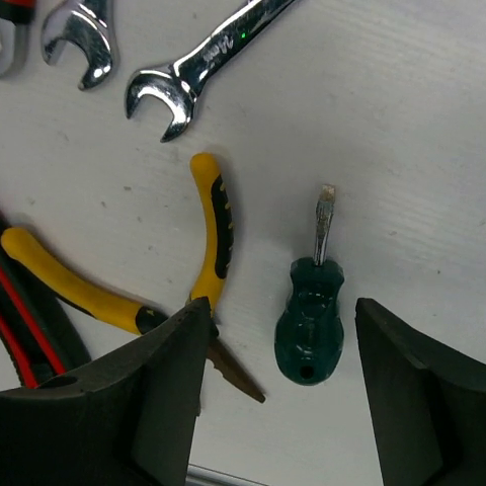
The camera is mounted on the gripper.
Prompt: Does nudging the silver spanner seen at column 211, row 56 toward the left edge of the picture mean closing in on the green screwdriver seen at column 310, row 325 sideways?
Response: no

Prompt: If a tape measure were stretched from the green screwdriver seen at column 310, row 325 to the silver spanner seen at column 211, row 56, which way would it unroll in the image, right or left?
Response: left

